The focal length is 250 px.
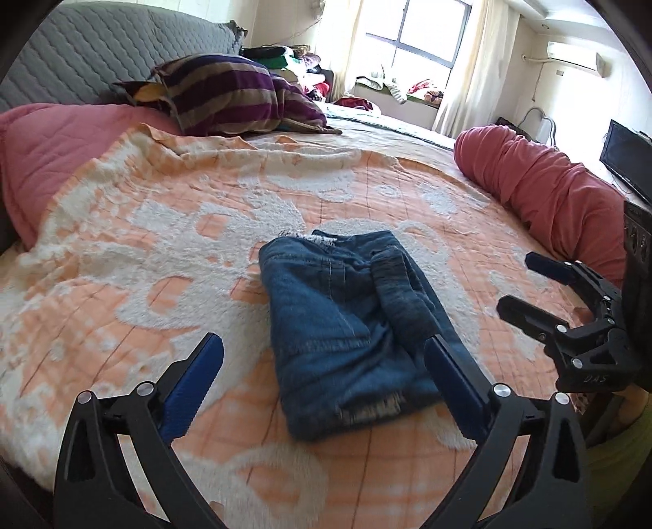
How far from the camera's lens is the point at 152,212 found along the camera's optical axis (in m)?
0.321

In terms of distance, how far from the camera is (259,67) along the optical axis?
559 mm

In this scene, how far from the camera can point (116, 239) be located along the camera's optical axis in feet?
0.860

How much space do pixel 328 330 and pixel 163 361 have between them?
14.9 cm

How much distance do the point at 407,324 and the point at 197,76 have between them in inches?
27.04

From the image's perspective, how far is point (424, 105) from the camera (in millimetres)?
2253

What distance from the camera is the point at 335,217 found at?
0.395m

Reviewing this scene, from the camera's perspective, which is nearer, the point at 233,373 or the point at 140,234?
the point at 233,373

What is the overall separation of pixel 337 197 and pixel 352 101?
229.9 centimetres

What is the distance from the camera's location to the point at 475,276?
1.178ft

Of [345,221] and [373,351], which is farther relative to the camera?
[345,221]

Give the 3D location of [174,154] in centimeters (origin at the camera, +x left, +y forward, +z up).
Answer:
(30.2, 40.3, 23.0)

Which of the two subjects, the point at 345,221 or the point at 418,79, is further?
the point at 418,79

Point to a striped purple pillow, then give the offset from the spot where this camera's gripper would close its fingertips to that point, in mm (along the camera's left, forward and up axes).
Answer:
(228, 97), offset (239, 359, 466)

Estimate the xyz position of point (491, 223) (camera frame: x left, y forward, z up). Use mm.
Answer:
(-425, 527, 116)

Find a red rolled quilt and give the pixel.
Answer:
[546, 191]

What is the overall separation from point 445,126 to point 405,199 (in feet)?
8.573

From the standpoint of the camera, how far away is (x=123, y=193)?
1.086ft

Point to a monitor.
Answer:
(626, 159)

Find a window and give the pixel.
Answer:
(424, 36)

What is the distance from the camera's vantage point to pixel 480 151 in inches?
25.85
